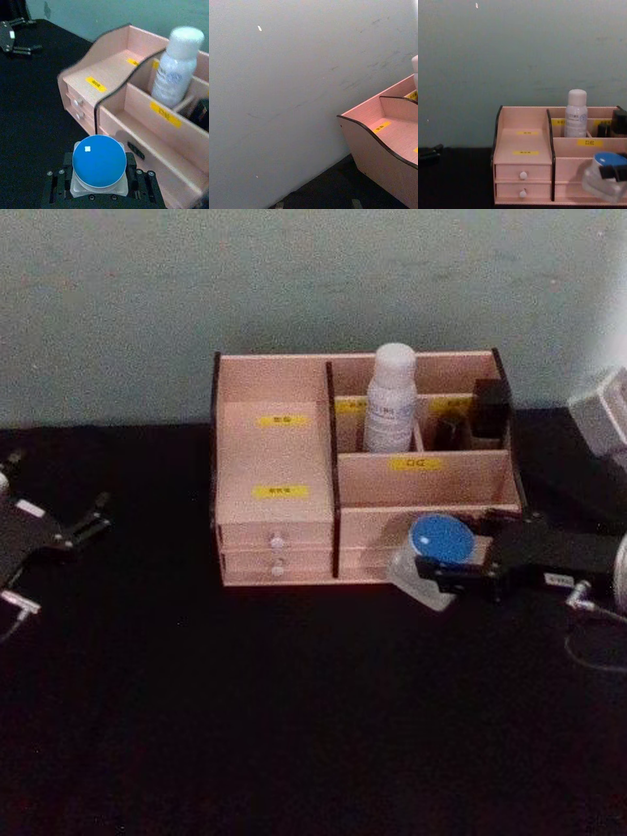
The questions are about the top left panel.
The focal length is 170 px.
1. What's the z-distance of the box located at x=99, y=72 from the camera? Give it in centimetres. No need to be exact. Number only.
33
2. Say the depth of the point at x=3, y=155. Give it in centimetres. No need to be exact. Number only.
30
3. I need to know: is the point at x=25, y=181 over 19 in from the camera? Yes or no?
No
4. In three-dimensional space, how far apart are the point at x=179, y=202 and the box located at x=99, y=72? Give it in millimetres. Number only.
240
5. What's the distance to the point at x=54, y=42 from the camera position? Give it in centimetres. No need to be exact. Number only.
63
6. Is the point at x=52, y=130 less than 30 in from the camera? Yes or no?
Yes
